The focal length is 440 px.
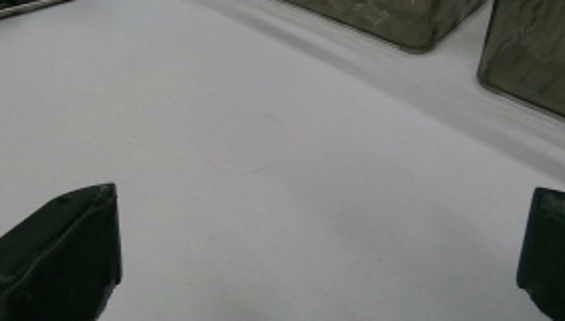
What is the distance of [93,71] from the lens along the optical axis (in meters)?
0.263

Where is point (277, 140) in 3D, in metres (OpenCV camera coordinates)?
(-0.002, -0.009, 0.203)

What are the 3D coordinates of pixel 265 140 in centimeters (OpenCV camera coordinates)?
(-0.8, -0.9, 20.4)

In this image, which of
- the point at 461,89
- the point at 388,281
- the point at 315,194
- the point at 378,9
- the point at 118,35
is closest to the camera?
the point at 388,281

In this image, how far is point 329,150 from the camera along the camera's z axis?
0.194 m

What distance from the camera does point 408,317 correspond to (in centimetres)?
14.2

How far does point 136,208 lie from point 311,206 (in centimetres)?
7.6

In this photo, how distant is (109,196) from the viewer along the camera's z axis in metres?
0.082

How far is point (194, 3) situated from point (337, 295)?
22.9 cm

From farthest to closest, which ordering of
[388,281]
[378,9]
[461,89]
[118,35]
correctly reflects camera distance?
[118,35] > [378,9] > [461,89] > [388,281]

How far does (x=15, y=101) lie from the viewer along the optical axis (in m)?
0.253

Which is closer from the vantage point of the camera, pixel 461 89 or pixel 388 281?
pixel 388 281

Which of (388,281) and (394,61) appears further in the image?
(394,61)

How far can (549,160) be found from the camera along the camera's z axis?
0.572 feet

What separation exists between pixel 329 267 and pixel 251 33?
6.35 inches

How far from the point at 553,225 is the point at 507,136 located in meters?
0.124

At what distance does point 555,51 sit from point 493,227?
3.02 inches

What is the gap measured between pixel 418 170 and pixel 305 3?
13.7 centimetres

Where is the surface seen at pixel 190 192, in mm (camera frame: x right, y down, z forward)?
(-40, 14, 190)

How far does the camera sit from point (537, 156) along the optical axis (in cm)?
17.7

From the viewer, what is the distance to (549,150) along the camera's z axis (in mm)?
178

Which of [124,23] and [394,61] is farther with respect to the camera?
[124,23]

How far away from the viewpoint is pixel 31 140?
8.98 inches
